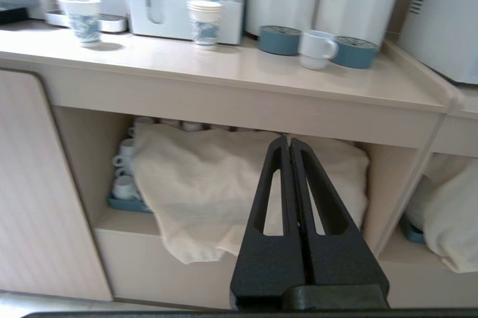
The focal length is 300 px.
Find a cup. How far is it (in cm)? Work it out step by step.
Position in the image: (318, 46)
Edge pixels: (299, 46), (336, 54)
Size in the image = √((336 - 299)² + (54 - 46)²) = 38 px
Physical size ≈ 8.7 cm
Depth = focal length · physical size / size in the image = 300 · 8.7 / 38 = 68.7 cm
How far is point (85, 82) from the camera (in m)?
0.589
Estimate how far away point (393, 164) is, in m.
0.763
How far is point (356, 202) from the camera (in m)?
0.867
